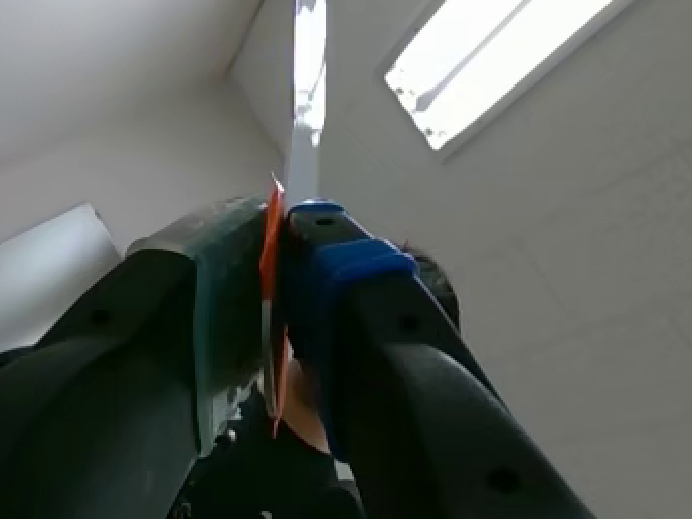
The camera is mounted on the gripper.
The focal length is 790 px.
Q: the surface at (524,121) or the surface at (272,75) nearer to camera
A: surface at (524,121)
Q: How far back from the lens is the surface at (471,204)? [feet] Number only.
A: 7
Q: distance camera the surface at (620,457)
[feet] Number only.
A: 7
Q: Has the surface at (526,373) got more than 10ft of space between it and the camera?
A: no
Q: How far is it from the surface at (620,457) over to the surface at (526,373)? [feet] Number only.
A: 1
Q: Give the depth of the surface at (338,77) relative to the camera. [feet] Number only.
A: 7
Q: Looking at this photo, what's the depth of the surface at (620,441)? [feet] Number only.
A: 7
